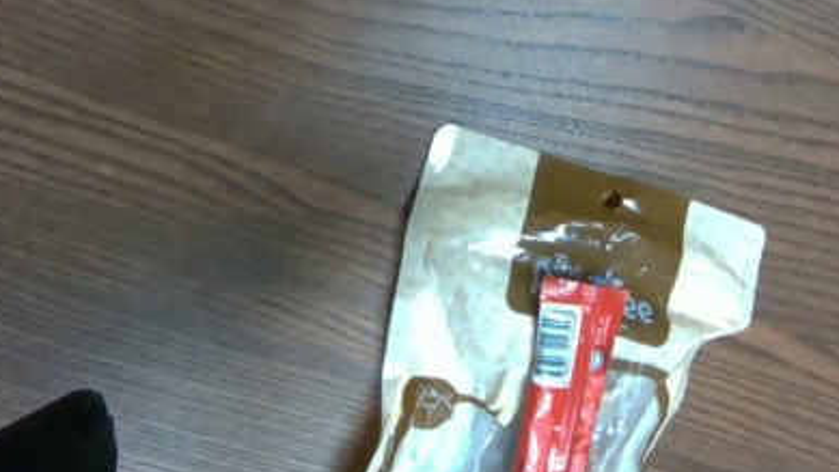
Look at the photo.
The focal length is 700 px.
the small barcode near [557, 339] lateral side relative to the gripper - Right.
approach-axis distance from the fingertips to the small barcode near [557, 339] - 5.5 inches.
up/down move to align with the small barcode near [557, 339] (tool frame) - Down by 3.8 inches.
